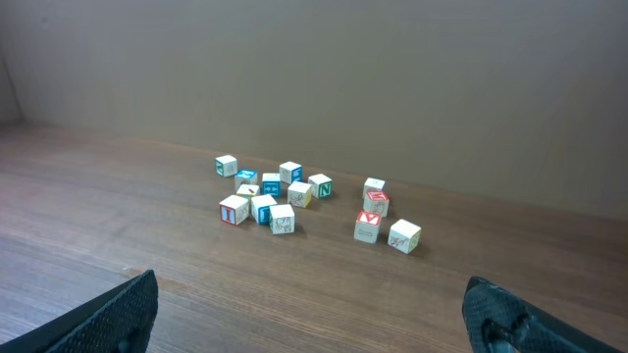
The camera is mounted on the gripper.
Query: On which side, left or right, of the fingers is the blue-marked cube at <262, 201>?
Result: Left.
Query: On which side, left or right, of the fingers is the cream cube at <404, 234>?
Result: Right.
Query: How far off is the cream cube at <404, 234> from whoever took this picture? Round it.
Result: Approximately 16 inches.
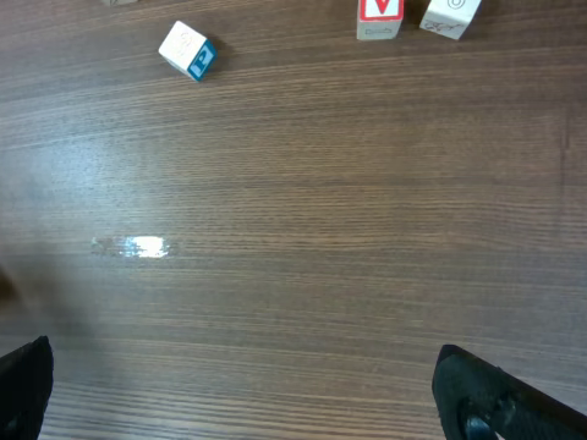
Query: On which side, left or right, of the fingers is the blue-marked cube at <188, 53>?
Result: Left.
Query: How far off is the blue-marked cube at <188, 53> from whoever took this picture? Round it.
Result: Approximately 12 inches.
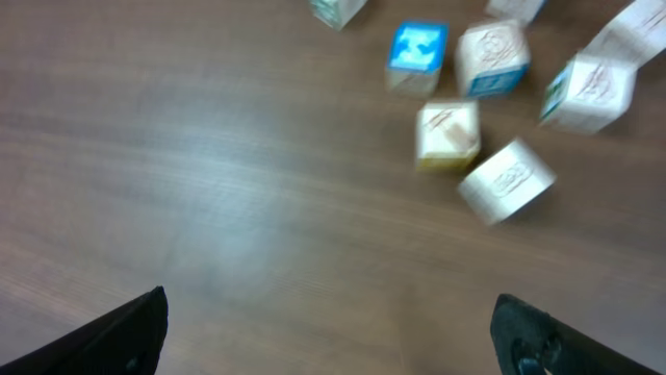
Query: On which side, left or right, of the fingers is the cream cube at <514, 176>?
Result: Right.
Query: How far off is the cream cube at <514, 176> from whoever took this picture? Round it.
Result: Approximately 7 inches.
